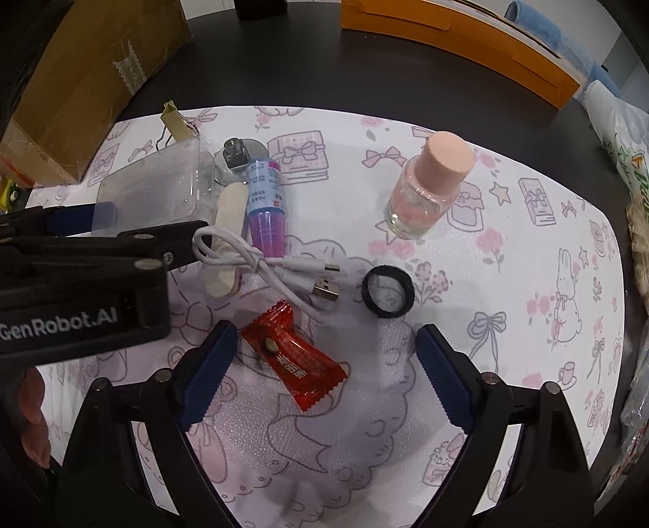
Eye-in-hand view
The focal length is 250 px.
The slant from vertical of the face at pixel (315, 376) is 79 deg.
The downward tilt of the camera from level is 75 deg.
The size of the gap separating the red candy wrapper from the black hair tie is 2.9 centimetres.
